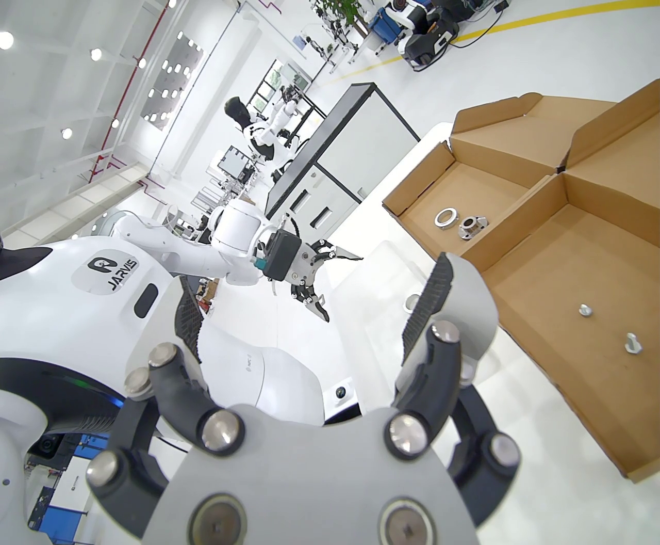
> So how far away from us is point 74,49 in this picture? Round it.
3.1m.
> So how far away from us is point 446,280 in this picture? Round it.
0.1m.
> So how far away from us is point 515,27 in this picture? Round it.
2.0m.
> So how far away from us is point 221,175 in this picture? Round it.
5.0m.
